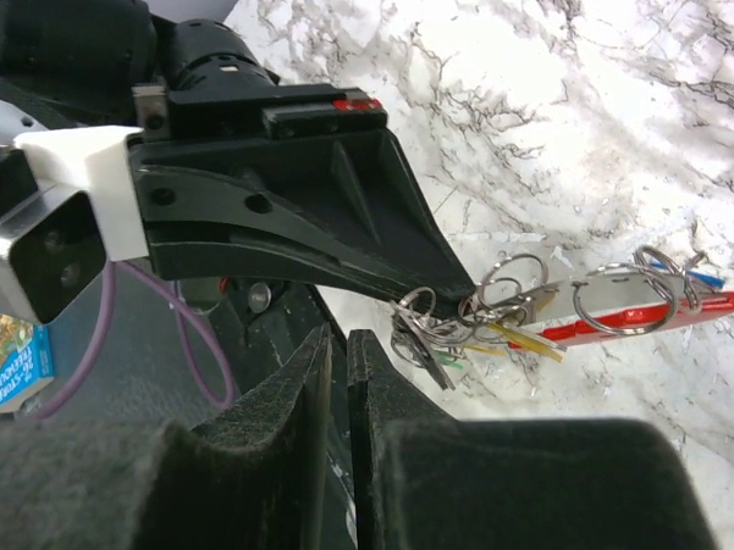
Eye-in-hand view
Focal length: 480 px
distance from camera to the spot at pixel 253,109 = 185 millimetres
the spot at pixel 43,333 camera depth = 714 millimetres
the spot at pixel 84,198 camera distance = 178 millimetres
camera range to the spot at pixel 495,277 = 347 millimetres
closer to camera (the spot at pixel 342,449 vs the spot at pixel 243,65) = the spot at pixel 243,65
